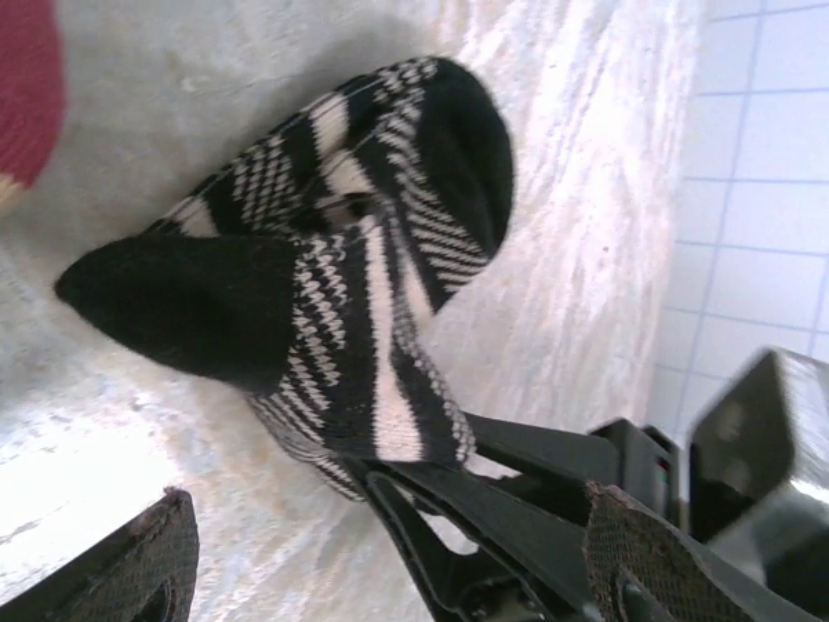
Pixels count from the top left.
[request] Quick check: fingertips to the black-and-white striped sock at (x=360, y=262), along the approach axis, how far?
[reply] 1.0 in.
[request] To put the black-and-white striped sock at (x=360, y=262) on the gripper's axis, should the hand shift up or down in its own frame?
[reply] Up.
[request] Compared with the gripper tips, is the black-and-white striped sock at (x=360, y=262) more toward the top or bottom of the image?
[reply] Top.
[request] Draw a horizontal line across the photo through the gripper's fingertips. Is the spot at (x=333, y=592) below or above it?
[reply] Below.
